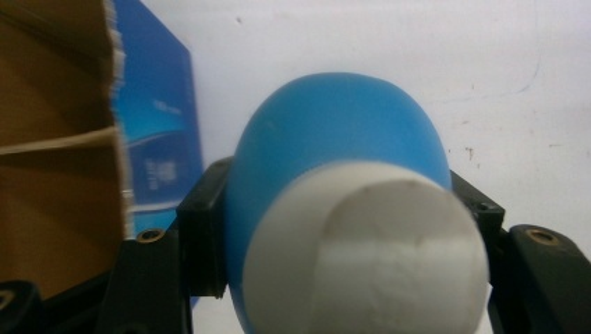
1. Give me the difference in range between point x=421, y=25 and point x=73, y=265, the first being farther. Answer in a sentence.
From the camera, point x=421, y=25 is more distant than point x=73, y=265 by 3.0 in.
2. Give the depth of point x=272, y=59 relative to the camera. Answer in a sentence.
Point x=272, y=59 lies at roughly 12.8 in from the camera.
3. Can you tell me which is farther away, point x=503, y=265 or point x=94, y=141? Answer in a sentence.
Out of point x=503, y=265 and point x=94, y=141, the one further from the camera is point x=94, y=141.
